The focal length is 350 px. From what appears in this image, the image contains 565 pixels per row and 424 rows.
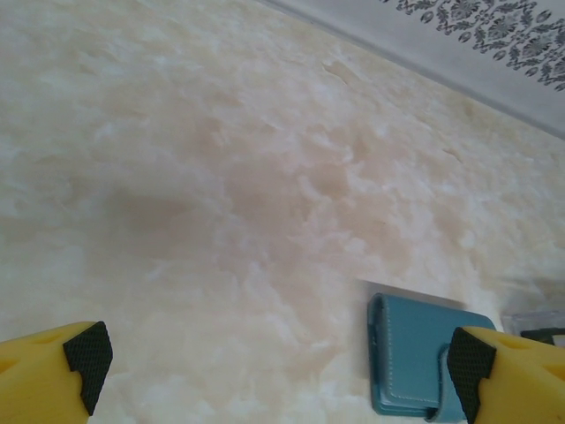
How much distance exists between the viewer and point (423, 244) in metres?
0.31

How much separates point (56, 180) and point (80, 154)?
0.079 feet

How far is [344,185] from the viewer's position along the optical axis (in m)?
0.30

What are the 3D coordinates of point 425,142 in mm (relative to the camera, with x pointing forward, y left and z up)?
(375, -161, 78)

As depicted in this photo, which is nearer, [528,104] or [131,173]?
[131,173]

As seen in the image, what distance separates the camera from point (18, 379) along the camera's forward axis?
0.06 meters

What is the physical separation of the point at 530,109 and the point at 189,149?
1.679 ft

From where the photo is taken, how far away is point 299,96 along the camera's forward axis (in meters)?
0.33

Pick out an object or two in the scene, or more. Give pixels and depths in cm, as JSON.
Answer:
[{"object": "card holder", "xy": [415, 362], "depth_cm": 22.9}]

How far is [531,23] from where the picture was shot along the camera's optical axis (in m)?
0.40

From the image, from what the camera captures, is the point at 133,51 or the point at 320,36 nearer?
the point at 133,51

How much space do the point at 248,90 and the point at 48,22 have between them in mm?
159

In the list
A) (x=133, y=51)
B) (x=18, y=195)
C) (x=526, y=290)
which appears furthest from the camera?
(x=526, y=290)

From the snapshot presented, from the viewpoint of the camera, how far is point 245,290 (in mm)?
231

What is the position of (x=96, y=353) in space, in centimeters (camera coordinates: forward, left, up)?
(8.9, 4.6, -3.6)

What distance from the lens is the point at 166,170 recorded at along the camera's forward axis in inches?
9.66

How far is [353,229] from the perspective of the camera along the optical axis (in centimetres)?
28.7

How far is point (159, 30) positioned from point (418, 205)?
0.28 metres
